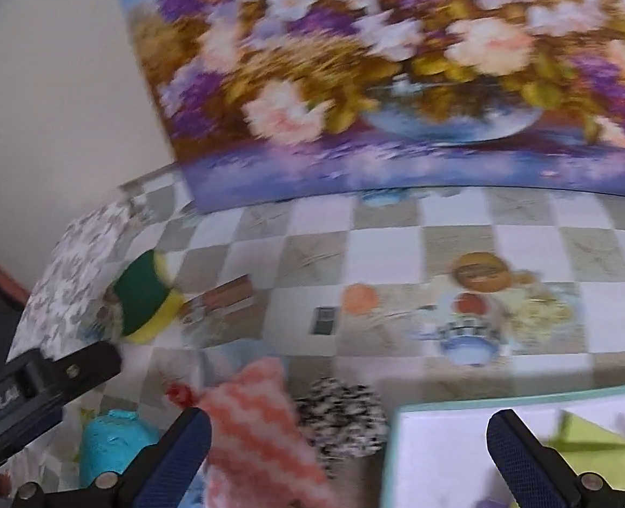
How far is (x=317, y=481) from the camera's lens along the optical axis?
0.15 metres

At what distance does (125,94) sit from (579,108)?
57.1cm

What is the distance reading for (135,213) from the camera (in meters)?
0.49

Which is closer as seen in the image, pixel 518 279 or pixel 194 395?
pixel 194 395

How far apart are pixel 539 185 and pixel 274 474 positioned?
1.116 ft

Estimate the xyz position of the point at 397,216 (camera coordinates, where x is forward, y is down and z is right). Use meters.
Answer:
(0.307, -0.036, 0.080)

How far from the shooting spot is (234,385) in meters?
0.16

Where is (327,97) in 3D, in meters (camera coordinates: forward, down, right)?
(0.291, -0.150, 0.010)

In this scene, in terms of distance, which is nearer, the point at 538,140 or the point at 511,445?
the point at 511,445

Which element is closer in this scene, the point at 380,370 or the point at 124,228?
the point at 380,370

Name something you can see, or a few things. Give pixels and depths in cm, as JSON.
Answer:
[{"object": "checkered table", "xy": [449, 251], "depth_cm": 26.7}, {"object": "shallow box", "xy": [395, 472], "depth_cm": 15.8}]

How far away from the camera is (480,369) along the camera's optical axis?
0.656 feet

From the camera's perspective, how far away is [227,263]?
0.34 meters

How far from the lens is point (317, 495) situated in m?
0.14

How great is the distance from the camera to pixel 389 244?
11.44 inches

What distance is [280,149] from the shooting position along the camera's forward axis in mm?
336

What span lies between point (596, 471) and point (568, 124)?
0.29 m

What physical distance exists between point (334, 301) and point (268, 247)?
0.10 metres
